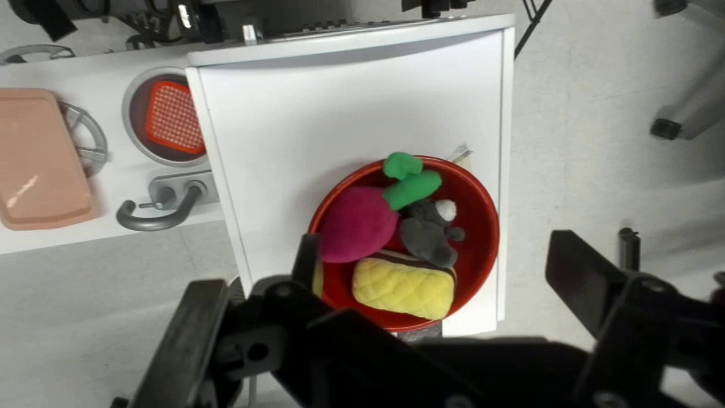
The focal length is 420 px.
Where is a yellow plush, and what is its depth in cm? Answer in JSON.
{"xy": [405, 289], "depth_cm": 33.4}
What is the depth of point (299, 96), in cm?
32.7
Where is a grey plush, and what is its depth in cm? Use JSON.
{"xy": [427, 241], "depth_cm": 33.2}
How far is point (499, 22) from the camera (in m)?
0.32
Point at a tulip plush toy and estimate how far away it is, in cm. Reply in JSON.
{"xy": [359, 223], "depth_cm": 31.2}
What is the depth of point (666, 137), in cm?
132.5
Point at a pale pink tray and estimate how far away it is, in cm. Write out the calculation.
Location: (42, 158)
Edge pixels: (49, 91), (49, 229)
Apparent span = 229 - 91 = 138 px
Physical span: about 22.5 cm
Depth = focal length * physical span / apparent span = 420 * 22.5 / 138 = 68.5 cm
